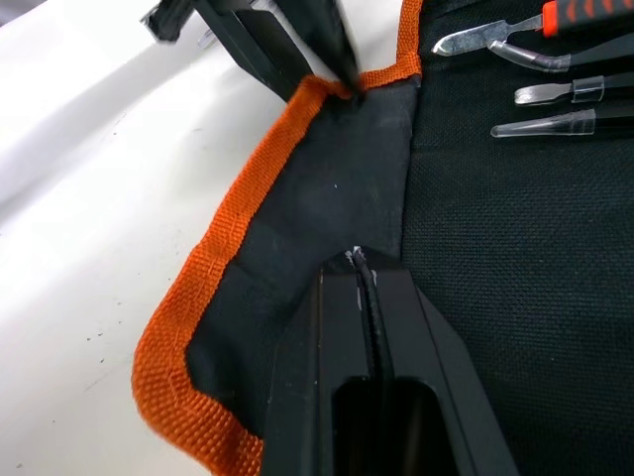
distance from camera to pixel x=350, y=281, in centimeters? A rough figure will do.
~8 centimeters
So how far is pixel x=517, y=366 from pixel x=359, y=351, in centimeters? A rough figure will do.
~4 centimeters
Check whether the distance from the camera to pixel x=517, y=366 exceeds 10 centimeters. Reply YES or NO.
NO
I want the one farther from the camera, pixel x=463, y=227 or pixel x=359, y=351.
pixel x=463, y=227
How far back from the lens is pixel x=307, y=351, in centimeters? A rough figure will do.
~6 centimeters
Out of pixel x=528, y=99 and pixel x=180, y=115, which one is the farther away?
pixel x=180, y=115
